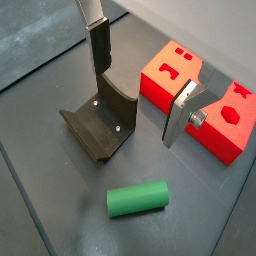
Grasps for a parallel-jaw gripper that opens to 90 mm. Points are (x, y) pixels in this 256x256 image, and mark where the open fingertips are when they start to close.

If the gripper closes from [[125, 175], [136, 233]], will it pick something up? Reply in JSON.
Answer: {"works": true}

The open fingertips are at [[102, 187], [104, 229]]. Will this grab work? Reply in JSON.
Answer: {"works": false, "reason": "slips"}

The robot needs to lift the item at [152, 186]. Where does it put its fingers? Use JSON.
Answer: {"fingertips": [[134, 181], [139, 222]]}

